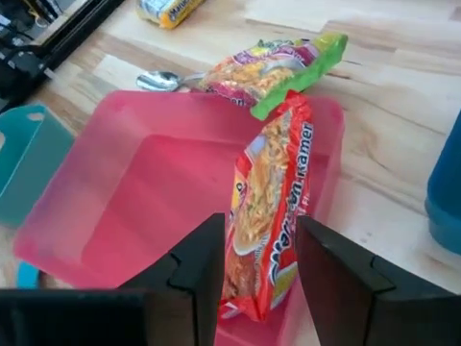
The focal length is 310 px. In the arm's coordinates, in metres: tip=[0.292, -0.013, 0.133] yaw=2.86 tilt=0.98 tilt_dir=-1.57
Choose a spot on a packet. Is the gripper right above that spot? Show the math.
Packet: at (272, 167)
Spot straight below the gripper: (327, 302)
Error right in the image ~ -0.008 m
Error up in the image ~ 0.061 m
Image right, in the arm's axes = (cos(yaw), sin(yaw)) = (cos(2.86), sin(2.86)) = (-0.961, 0.278)
Image up, in the arm's axes = (-sin(yaw), cos(yaw)) = (-0.278, -0.961)
Move = error right * image right + error up * image up = -0.008 * (-0.961, 0.278) + 0.061 * (-0.278, -0.961) = (-0.009, -0.061) m
Goal = tip + move = (0.292, -0.013) + (-0.009, -0.061) = (0.283, -0.074) m
Length of the move = sqrt((-0.009)**2 + (-0.061)**2) = 0.062 m
Lined up (within 0.02 m)? 0.062 >= 0.02, so no
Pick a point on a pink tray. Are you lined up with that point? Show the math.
Pink tray: at (141, 183)
Spot straight below the gripper: (327, 302)
Error right in the image ~ -0.180 m
Error up in the image ~ 0.137 m
Image right, in the arm's axes = (cos(yaw), sin(yaw)) = (cos(2.86), sin(2.86)) = (-0.961, 0.278)
Image up, in the arm's axes = (-sin(yaw), cos(yaw)) = (-0.278, -0.961)
Move = error right * image right + error up * image up = -0.180 * (-0.961, 0.278) + 0.137 * (-0.278, -0.961) = (0.135, -0.182) m
Goal = tip + move = (0.292, -0.013) + (0.135, -0.182) = (0.427, -0.195) m
Length of the move = sqrt(0.135**2 + (-0.182)**2) = 0.227 m
Lined up (within 0.02 m)? 0.227 >= 0.02, so no
